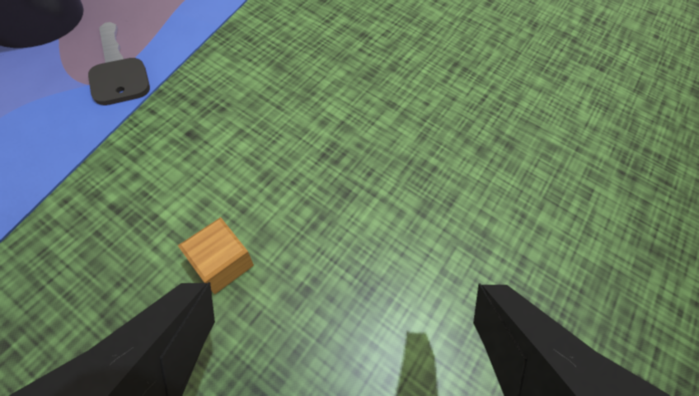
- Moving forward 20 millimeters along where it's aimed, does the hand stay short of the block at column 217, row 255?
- yes
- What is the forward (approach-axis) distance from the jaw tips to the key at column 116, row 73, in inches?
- roughly 4.3 inches
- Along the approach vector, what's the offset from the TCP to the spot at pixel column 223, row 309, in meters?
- roughly 0.032 meters
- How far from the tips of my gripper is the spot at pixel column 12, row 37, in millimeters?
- roughly 216 millimeters
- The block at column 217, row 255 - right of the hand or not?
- no
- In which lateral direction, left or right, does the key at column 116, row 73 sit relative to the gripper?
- left
